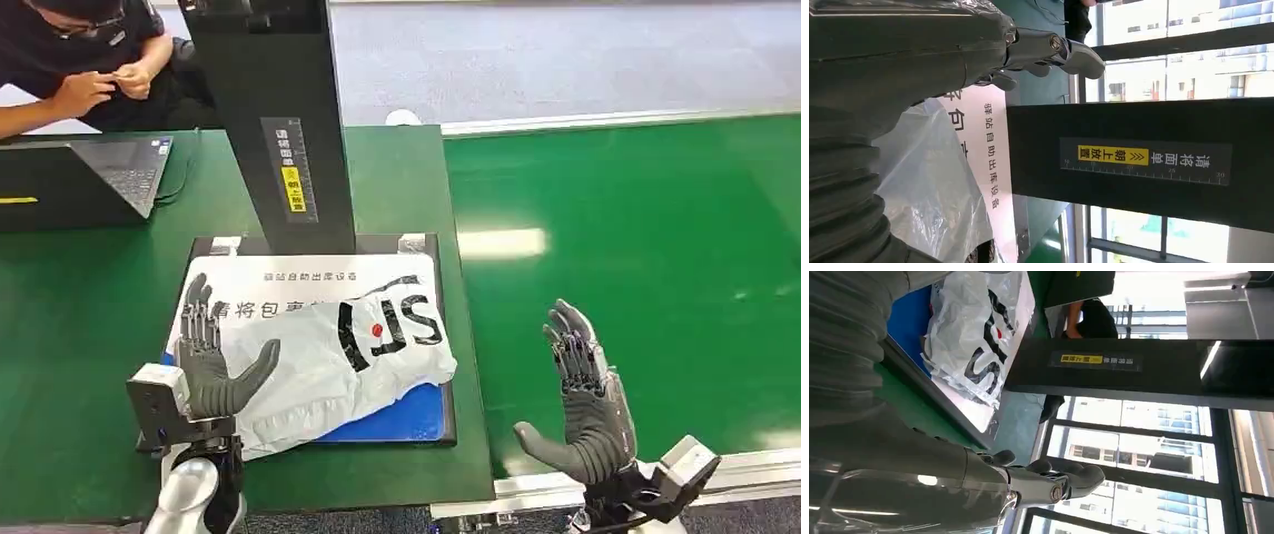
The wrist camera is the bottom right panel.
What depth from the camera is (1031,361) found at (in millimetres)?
507

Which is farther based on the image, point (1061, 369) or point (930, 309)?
point (1061, 369)

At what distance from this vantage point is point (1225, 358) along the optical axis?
16.08 inches

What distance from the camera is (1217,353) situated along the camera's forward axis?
16.35 inches

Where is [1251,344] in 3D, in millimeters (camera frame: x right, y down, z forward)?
(367, -104, 411)

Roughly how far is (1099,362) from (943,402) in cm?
30.1

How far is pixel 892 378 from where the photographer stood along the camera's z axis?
261 mm

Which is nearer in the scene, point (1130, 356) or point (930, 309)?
point (930, 309)

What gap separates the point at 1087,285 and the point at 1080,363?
31.4 cm

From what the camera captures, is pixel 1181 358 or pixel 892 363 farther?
pixel 1181 358

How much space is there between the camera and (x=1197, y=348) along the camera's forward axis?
1.407 feet

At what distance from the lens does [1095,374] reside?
0.459 meters

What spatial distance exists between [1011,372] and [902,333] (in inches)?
10.81

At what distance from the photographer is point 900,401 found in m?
0.274

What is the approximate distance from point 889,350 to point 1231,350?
518mm

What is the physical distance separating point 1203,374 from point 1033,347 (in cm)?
32.9

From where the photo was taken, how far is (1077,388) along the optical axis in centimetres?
46.1

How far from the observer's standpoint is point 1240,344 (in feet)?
1.364

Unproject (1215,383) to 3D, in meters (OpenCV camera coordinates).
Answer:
(0.290, -0.034, 0.391)

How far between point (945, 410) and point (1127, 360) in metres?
0.336

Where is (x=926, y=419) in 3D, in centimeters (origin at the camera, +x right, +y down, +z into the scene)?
(-15.4, 2.1, 31.4)
